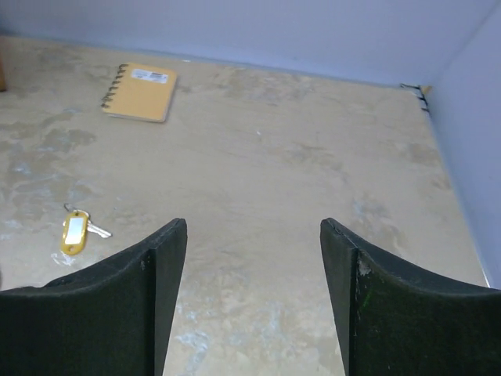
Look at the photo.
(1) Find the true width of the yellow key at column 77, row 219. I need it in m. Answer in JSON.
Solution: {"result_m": 0.023}
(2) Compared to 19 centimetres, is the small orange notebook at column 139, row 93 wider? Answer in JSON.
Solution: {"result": false}
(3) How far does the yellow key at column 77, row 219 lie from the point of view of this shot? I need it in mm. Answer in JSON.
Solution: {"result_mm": 338}
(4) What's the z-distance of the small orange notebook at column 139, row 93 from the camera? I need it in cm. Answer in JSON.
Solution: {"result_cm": 43.6}
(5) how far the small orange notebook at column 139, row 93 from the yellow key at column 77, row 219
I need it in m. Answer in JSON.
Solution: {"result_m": 0.200}
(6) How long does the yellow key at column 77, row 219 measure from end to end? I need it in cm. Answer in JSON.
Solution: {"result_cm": 5.0}
